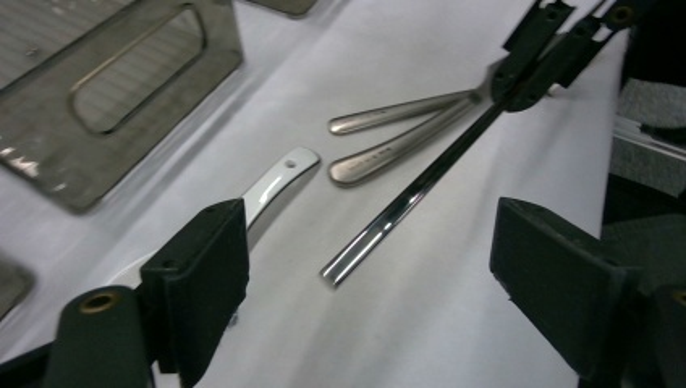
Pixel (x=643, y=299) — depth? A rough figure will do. Approximately 6 cm
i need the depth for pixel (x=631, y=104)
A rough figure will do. Approximately 103 cm
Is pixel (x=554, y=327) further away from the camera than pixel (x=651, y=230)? Nope
